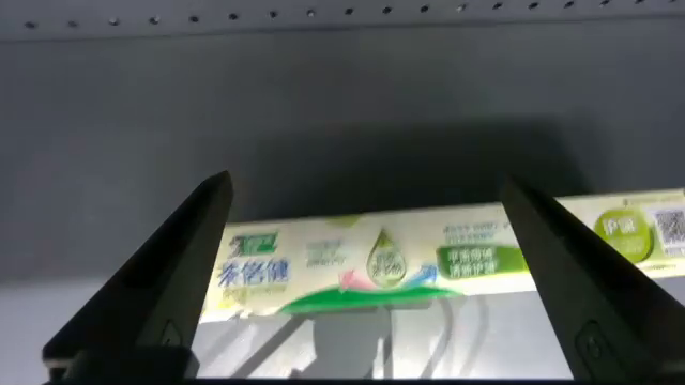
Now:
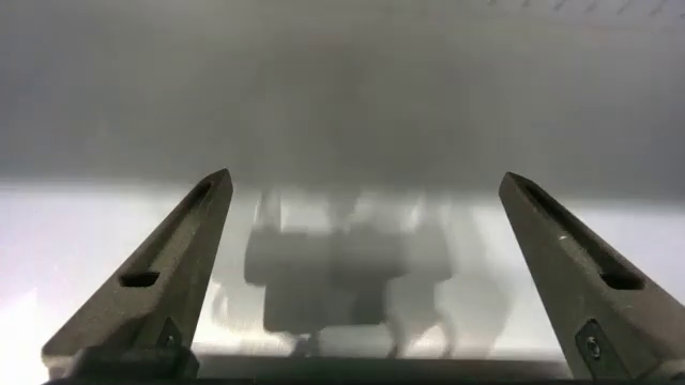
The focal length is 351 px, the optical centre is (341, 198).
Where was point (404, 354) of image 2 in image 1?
out of view
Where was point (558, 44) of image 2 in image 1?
[570, 55]
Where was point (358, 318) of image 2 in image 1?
out of view
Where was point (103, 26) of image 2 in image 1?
[78, 91]
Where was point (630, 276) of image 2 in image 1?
on the gripper
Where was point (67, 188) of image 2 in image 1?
[65, 283]
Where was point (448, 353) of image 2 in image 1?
out of view
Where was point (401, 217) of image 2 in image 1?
hidden
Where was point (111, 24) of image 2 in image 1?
[86, 87]
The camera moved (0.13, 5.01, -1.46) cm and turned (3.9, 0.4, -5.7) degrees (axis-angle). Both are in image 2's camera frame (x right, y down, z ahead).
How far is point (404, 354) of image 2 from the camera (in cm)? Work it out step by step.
In image 1: out of view, so can't triangulate
Depth ~ 18.1 cm
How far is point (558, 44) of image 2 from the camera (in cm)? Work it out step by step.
In image 1: (570, 55)
Lens distortion: small
With the camera's turn undone = (570, 55) rotated by (-3.9, -0.4, 5.7) degrees = (573, 105)
Parallax in y = 105 - 44 = 61 px
Pixels from centre = 105 - 198 = -93 px
Depth = (focal length * move down - pixels from centre * move ahead) / parallax = (351 * 5.01 - (-93) * (-1.46)) / 61 = (1758.51 - 135.78) / 61 = 1622.73 / 61 = 26.6 cm
